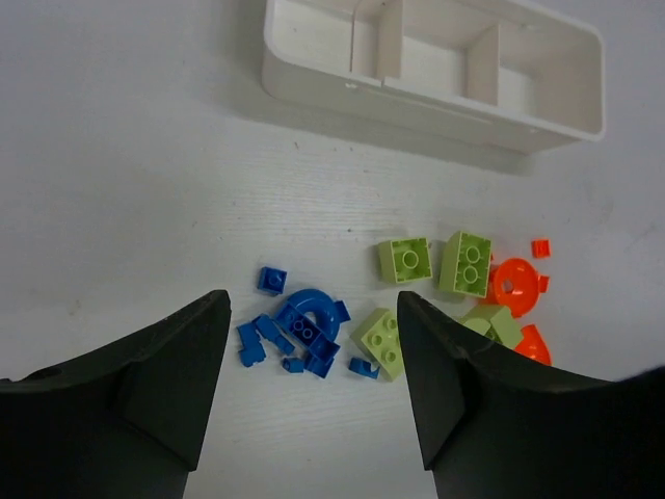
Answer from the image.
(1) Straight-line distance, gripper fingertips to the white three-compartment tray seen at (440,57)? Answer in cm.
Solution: 28.2
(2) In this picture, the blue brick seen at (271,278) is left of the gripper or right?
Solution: left
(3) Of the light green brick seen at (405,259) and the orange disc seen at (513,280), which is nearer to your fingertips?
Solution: light green brick
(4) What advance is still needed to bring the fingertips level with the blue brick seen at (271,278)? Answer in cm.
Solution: 7.8
